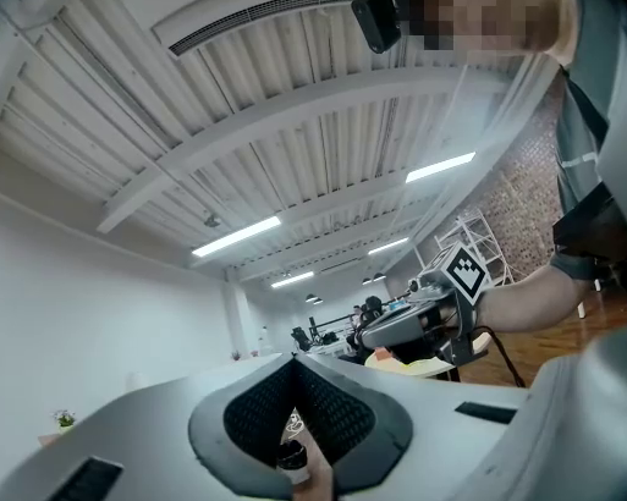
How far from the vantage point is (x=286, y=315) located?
463.3 centimetres

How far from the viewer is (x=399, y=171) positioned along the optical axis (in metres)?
2.733

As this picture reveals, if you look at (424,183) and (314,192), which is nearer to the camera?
(314,192)

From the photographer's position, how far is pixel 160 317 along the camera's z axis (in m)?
1.939

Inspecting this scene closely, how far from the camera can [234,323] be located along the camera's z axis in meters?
3.571

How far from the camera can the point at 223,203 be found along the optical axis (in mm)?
2195

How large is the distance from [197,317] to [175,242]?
1.314m

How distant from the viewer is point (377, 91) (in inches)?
46.52

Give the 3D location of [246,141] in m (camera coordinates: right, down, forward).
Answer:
(-0.514, -0.871, 1.277)

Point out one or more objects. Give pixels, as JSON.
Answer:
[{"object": "bin", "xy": [292, 460]}]

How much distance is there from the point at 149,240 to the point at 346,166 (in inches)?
114.99

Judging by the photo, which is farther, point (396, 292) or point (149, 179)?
point (396, 292)

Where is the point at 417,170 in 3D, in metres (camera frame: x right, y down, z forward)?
(1.173, -0.896, 1.865)

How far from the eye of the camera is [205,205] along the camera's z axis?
6.924ft

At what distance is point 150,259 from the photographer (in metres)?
1.974

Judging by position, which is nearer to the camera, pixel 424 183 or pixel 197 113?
pixel 197 113

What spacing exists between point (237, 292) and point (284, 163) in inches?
122.62

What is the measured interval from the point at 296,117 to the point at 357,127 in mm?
886
